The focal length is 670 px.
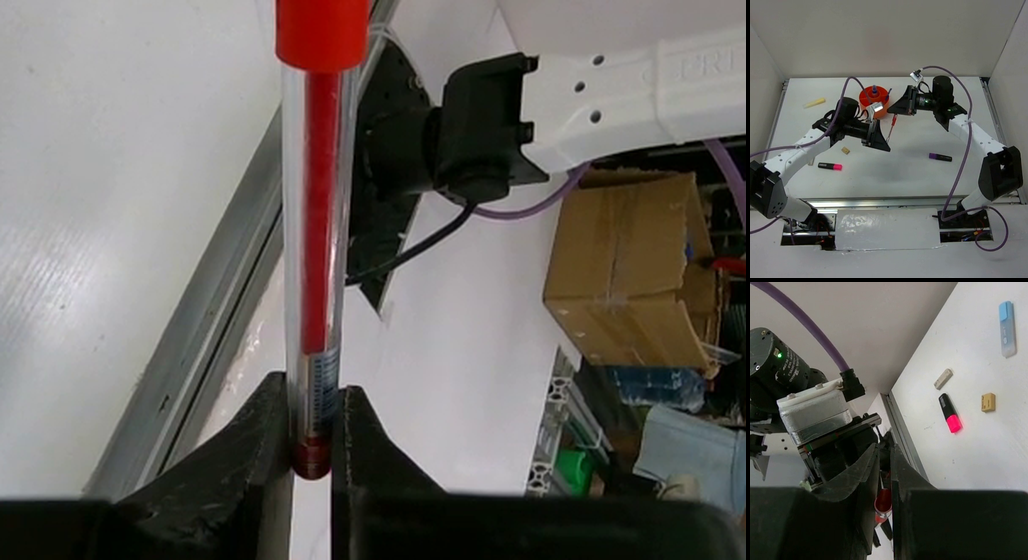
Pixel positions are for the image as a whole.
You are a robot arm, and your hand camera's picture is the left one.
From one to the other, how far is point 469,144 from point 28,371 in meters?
0.301

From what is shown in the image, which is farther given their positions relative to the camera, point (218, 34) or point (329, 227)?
point (218, 34)

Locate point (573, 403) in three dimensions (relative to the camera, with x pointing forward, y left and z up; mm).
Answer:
(898, -270, -167)

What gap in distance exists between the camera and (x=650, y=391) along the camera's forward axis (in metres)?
3.920

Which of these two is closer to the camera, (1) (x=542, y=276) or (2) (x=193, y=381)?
(2) (x=193, y=381)

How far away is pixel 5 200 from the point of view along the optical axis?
0.306 meters

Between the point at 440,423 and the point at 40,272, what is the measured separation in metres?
0.420

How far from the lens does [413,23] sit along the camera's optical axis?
598 mm

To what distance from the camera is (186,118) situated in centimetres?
39.7

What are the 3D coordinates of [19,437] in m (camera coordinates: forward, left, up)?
(0.306, 0.170, -0.075)

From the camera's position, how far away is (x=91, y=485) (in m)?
0.337

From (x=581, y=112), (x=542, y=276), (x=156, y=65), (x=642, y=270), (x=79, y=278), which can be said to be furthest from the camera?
(x=542, y=276)

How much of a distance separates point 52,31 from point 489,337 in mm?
528

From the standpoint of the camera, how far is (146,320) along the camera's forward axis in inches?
14.50

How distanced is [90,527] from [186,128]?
391 millimetres

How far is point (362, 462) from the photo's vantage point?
3.63 inches

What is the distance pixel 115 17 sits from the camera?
35.9cm
